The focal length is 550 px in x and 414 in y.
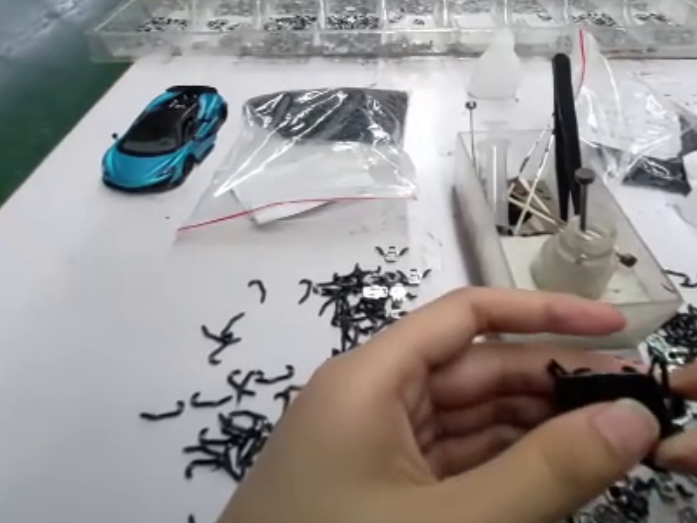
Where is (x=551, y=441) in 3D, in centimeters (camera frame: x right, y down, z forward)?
(4.4, 4.8, 13.6)

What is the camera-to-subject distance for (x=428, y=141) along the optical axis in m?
0.34

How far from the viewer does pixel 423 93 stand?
374 millimetres

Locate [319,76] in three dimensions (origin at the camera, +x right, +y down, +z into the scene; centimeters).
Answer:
(-2.5, -18.0, 39.3)

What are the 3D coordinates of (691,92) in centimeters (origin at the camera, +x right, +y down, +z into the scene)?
(26.0, -15.9, 36.8)

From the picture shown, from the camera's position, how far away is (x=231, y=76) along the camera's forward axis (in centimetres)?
39.7

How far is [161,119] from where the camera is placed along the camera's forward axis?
326 mm

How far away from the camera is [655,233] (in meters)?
0.28

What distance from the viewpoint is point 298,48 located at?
0.40m

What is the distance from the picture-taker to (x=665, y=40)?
15.50 inches

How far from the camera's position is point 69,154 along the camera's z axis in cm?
34.0

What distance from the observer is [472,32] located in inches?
15.45

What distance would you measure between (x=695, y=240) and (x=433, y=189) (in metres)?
0.14
